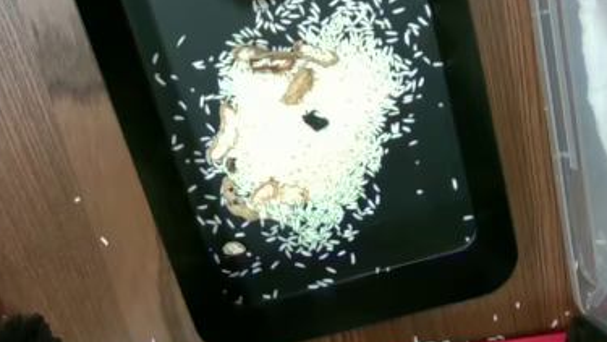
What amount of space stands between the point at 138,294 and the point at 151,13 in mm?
176

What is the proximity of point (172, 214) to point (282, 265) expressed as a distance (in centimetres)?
7.6

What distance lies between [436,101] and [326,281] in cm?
13.2

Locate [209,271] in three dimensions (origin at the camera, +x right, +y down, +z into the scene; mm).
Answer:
(-59, 63, 332)

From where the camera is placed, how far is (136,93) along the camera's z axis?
0.293m

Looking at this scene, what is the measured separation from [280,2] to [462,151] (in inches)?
5.39

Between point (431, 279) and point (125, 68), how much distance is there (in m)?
0.220

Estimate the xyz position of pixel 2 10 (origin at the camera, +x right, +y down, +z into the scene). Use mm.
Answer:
(-170, -91, 295)

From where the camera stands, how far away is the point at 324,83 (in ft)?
0.990

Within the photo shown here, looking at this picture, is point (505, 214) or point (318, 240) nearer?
point (505, 214)

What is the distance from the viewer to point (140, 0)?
291 mm

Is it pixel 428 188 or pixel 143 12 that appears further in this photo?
pixel 428 188

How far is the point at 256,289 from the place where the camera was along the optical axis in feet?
1.115

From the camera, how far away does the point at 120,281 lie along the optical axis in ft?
1.116

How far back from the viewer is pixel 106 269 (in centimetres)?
33.8

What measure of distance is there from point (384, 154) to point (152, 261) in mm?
160

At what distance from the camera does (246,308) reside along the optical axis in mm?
341

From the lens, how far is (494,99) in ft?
1.009

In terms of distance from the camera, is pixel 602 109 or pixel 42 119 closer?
pixel 602 109

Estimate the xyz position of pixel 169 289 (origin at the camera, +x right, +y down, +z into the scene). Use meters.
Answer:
(-0.086, 0.076, 0.342)

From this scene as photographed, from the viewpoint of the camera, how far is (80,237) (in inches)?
13.09
